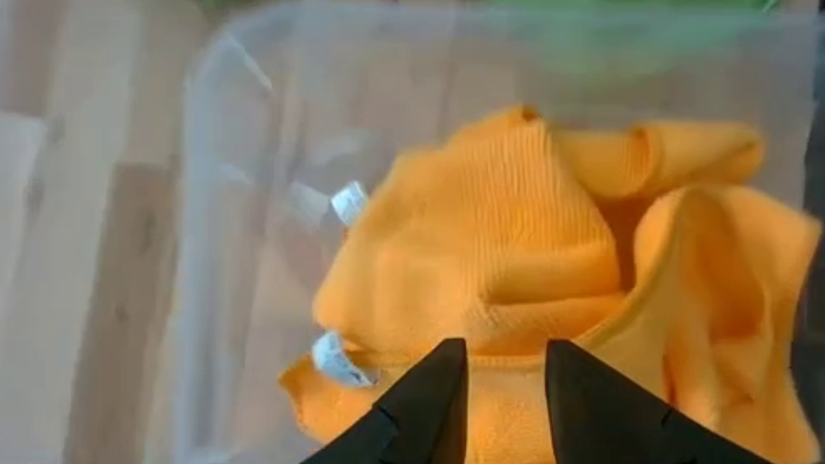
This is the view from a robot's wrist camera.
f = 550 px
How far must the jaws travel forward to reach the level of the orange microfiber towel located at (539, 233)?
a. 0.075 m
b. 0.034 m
a.
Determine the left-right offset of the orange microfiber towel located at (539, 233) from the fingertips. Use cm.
1.4 cm to the right
